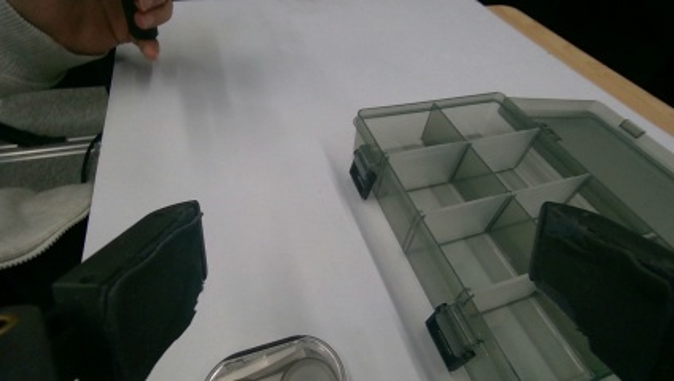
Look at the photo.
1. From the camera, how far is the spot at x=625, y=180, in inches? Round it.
11 inches
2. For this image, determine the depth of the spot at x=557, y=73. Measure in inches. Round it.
16 inches
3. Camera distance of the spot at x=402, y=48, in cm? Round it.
41 centimetres
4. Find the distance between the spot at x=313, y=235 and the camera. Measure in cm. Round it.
23 centimetres
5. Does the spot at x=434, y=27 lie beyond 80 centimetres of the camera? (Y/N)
N
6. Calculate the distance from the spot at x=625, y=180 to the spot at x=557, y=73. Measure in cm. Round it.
18 centimetres
